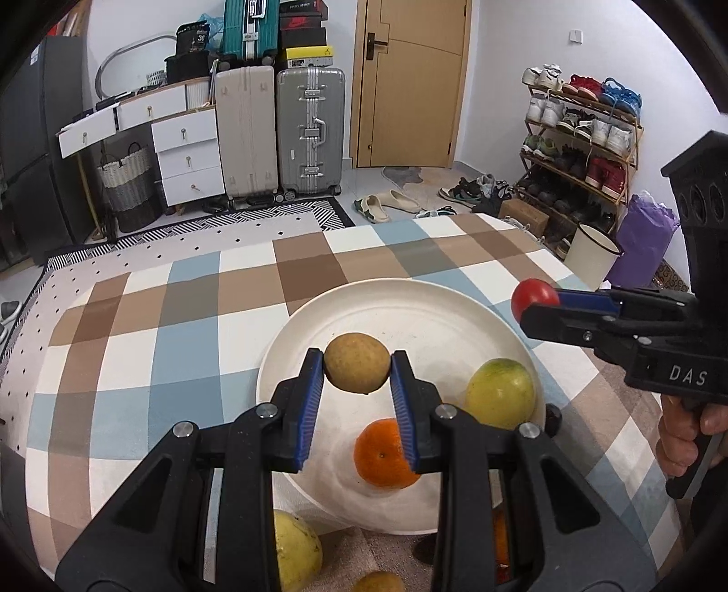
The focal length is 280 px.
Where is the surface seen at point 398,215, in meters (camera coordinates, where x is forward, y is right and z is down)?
(1.385, 0.215, -0.357)

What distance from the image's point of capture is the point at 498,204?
1447 mm

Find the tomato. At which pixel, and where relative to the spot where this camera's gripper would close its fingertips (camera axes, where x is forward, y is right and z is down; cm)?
(533, 296), offset (0.1, 9.8, -2.8)

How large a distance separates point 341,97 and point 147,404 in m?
1.454

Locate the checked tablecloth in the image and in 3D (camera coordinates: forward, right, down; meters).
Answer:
[182,319], at (0.227, -0.164, 0.032)

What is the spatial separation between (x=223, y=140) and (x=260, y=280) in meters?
1.261

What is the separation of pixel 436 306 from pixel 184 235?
4.379 feet

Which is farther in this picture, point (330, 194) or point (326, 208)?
point (330, 194)

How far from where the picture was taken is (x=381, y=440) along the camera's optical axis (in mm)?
129

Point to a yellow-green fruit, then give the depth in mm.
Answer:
(501, 394), 139 mm

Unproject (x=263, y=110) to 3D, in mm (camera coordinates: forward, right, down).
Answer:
(1122, -451, -851)

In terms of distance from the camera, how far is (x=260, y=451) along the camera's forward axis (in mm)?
61

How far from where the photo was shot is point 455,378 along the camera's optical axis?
19.6cm

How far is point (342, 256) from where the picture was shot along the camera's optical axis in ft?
1.032

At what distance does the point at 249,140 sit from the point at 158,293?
1.245 m

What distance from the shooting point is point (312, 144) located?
129.3 centimetres

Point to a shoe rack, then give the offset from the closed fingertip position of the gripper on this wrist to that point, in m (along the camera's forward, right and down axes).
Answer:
[576,141], offset (0.870, 1.186, -0.808)

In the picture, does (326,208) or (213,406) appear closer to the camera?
(213,406)

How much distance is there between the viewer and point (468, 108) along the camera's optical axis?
6.132 feet

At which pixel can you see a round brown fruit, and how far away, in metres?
(357,368), 0.109 metres

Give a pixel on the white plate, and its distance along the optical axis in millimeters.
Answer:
(410, 319), 238 millimeters

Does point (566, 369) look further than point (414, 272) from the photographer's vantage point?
No

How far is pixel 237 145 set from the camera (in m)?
1.193
